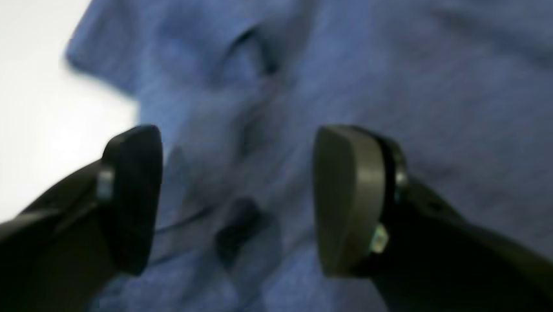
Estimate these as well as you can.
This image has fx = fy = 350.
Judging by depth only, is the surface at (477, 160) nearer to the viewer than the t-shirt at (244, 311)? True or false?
false
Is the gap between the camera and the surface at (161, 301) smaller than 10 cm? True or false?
false
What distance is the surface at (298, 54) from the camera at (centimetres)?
about 19 cm
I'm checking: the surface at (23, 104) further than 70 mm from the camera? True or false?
true
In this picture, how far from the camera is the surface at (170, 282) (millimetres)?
about 160 mm
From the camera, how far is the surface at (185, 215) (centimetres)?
about 17 cm
